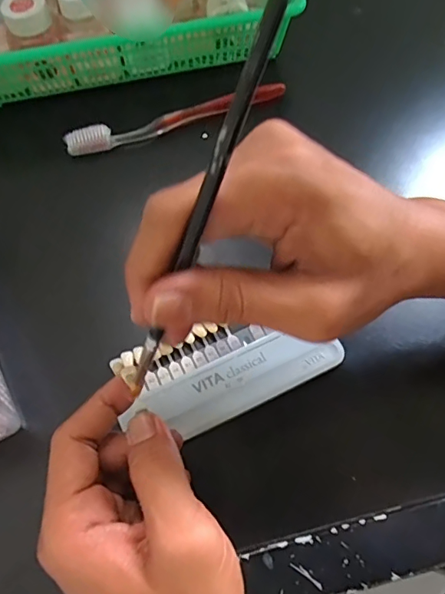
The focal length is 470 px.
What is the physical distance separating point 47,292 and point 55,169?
0.424ft

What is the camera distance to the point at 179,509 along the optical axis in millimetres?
196

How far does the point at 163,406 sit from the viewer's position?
0.971ft

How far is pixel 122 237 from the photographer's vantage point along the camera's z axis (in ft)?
1.702

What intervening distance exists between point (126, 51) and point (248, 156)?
0.914 feet

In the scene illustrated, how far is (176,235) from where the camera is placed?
165 mm

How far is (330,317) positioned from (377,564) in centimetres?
16.7

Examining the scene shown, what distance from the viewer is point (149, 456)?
8.49 inches

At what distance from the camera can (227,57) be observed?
1.379 feet

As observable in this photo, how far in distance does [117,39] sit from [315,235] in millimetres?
298

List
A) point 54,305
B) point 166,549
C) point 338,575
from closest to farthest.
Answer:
1. point 166,549
2. point 338,575
3. point 54,305

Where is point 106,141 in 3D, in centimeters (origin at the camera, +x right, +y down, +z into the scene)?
(-9.6, -12.8, 38.6)

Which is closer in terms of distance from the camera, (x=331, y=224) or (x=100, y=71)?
(x=331, y=224)

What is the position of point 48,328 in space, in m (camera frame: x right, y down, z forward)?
(-0.186, 0.033, 0.504)

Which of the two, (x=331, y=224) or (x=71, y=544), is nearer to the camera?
(x=331, y=224)

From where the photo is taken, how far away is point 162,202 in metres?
0.166

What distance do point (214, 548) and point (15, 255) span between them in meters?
0.389

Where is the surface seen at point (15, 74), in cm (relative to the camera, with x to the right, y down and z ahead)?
(-17.1, -18.4, 38.8)

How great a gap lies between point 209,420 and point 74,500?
10.3cm

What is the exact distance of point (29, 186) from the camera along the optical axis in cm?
47.5

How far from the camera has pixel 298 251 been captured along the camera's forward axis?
18.1cm

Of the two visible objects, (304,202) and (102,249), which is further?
(102,249)

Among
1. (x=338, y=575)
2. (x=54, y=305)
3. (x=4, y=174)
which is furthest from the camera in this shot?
(x=54, y=305)
